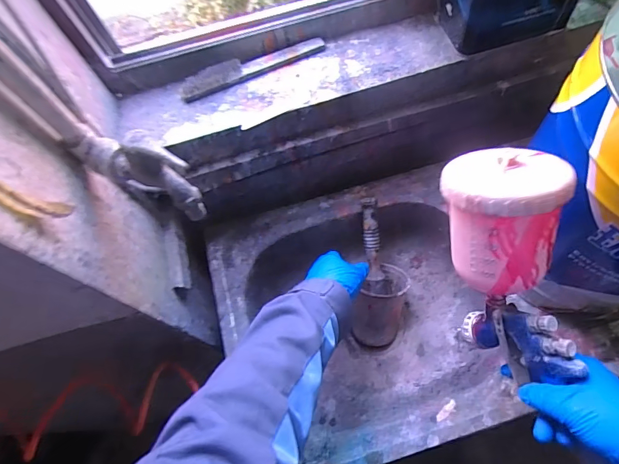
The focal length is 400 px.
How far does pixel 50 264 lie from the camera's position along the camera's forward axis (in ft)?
1.044

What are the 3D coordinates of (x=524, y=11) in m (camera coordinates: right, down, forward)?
(0.266, -0.272, 0.473)

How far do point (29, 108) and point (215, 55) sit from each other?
9.60 inches

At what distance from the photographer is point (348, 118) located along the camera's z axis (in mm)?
561

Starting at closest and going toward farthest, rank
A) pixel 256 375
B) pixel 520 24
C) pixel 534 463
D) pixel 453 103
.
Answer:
pixel 256 375 → pixel 520 24 → pixel 453 103 → pixel 534 463

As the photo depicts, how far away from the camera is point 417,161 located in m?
0.679

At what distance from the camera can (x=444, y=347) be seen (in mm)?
656

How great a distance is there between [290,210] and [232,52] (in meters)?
0.246

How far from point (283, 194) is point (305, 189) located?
38mm

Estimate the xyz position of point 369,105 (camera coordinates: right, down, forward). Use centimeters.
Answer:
(8.6, -17.7, 55.5)

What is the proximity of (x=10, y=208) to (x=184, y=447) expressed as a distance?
0.197m

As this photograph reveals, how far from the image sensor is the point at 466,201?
31.6 centimetres

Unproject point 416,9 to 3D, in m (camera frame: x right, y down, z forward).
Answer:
(0.152, -0.313, 0.555)

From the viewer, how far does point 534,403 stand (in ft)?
1.185

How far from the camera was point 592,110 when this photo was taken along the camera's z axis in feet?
1.052

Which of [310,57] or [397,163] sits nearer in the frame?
[310,57]

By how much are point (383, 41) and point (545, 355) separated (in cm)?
44.4

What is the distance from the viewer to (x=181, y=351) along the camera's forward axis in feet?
2.211

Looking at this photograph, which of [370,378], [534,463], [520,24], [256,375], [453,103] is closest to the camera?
[256,375]

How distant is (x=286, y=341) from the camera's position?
14.60 inches

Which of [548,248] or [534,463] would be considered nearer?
[548,248]

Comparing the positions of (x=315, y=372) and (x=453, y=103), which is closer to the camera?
(x=315, y=372)

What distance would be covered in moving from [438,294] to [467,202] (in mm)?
409
